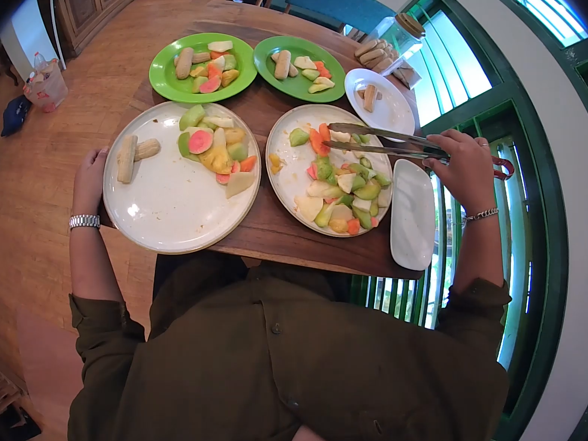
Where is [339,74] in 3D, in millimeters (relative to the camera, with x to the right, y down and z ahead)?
(105, -339, 448)

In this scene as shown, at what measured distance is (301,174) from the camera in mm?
389

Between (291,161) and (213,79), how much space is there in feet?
0.709

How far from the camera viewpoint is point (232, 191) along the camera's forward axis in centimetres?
33.7

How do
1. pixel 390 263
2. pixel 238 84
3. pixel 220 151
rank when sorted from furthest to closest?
1. pixel 390 263
2. pixel 238 84
3. pixel 220 151

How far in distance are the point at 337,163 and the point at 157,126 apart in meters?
0.332

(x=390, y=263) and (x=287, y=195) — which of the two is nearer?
(x=287, y=195)

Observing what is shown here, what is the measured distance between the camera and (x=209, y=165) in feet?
1.061

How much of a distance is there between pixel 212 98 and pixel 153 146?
0.131 m

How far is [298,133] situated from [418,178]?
0.310 meters

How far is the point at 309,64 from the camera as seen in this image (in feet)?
1.432

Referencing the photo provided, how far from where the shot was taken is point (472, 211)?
23.8cm

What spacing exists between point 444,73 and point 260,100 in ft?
1.983

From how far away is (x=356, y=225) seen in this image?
0.374 metres

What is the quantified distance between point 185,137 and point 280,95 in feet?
0.689

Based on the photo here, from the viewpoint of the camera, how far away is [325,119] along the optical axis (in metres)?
0.433

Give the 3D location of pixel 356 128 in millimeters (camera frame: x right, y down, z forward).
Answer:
(115, -169, 389)

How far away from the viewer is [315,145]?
39.6cm

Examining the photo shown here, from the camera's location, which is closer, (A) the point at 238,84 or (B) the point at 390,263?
(A) the point at 238,84

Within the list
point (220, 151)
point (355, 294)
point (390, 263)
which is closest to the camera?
point (220, 151)

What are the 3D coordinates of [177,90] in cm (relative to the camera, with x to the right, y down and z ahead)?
(-20.6, -23.4, 32.4)

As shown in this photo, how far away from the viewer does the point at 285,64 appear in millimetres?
388

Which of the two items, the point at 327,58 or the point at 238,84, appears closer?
the point at 238,84
